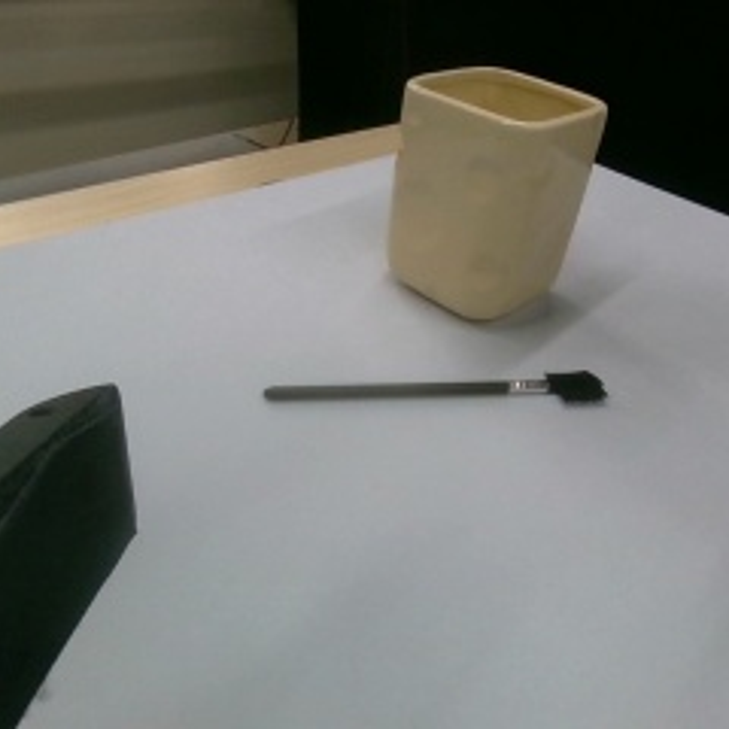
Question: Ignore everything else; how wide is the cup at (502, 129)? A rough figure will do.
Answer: 10 cm

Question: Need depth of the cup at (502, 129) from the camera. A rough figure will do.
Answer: 29 cm

